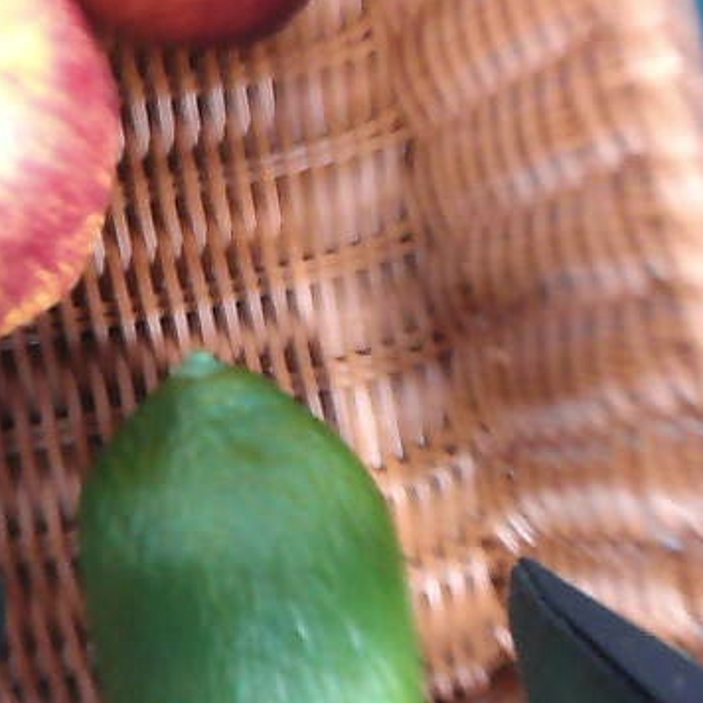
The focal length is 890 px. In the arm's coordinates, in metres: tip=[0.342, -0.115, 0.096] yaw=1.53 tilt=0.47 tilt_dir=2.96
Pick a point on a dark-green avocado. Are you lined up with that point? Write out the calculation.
Dark-green avocado: at (255, 640)
Spot straight below the gripper: (261, 580)
Offset right in the picture ~ -0.001 m
Offset up in the picture ~ -0.009 m
Picture right, in the arm's axes = (cos(yaw), sin(yaw)) = (cos(1.53), sin(1.53)) = (0.041, 0.999)
Picture up, in the arm's axes = (-sin(yaw), cos(yaw)) = (-0.999, 0.041)
Move = offset right * picture right + offset up * picture up = -0.001 * (0.041, 0.999) + (-0.009) * (-0.999, 0.041) = (0.009, -0.001) m
Target = tip + move = (0.342, -0.115) + (0.009, -0.001) = (0.351, -0.116) m
Distance to move = sqrt(0.009**2 + (-0.001)**2) = 0.009 m
Lined up (within 0.02 m)? 0.009 < 0.02, so yes
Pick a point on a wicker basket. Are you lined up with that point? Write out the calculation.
Wicker basket: at (445, 206)
Spot straight below the gripper: (261, 580)
Offset right in the picture ~ 0.042 m
Offset up in the picture ~ 0.071 m
Picture right, in the arm's axes = (cos(yaw), sin(yaw)) = (cos(1.53), sin(1.53)) = (0.041, 0.999)
Picture up, in the arm's axes = (-sin(yaw), cos(yaw)) = (-0.999, 0.041)
Move = offset right * picture right + offset up * picture up = 0.042 * (0.041, 0.999) + 0.071 * (-0.999, 0.041) = (-0.069, 0.045) m
Target = tip + move = (0.342, -0.115) + (-0.069, 0.045) = (0.273, -0.070) m
Distance to move = sqrt((-0.069)**2 + 0.045**2) = 0.082 m
Lined up (within 0.02 m)? 0.082 >= 0.02, so no
